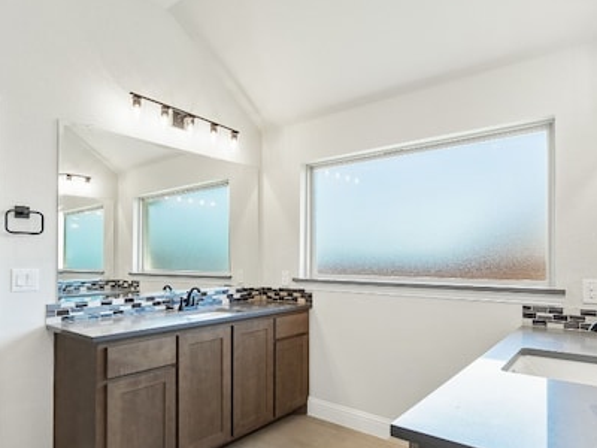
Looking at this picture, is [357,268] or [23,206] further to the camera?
[357,268]

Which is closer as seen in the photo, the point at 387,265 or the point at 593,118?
the point at 593,118

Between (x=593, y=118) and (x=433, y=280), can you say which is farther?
(x=433, y=280)

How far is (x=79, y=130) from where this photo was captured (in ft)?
8.23

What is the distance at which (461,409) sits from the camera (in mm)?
1047

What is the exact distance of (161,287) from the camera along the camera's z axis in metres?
3.00

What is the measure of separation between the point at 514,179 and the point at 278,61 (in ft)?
5.99

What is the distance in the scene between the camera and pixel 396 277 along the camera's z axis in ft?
9.50

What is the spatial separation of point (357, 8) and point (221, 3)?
3.13ft

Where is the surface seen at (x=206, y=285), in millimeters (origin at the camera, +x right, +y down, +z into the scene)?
(-758, 528, 3284)

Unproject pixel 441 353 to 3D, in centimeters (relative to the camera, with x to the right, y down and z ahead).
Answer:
(93, 85, 252)

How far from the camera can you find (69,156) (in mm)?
2465

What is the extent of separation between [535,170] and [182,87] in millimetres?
2498

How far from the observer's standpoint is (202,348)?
2.39m

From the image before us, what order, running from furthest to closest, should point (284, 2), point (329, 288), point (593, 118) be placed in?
point (329, 288) > point (284, 2) > point (593, 118)

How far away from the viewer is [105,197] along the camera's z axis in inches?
108

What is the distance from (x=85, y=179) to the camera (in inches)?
102

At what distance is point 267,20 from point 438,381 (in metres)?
2.65

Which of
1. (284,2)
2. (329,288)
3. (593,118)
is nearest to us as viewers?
(593,118)

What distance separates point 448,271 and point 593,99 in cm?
124

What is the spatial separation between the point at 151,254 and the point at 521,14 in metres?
2.81

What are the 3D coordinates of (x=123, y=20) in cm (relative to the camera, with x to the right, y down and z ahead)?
(-115, -132, 274)

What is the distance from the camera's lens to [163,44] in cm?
297
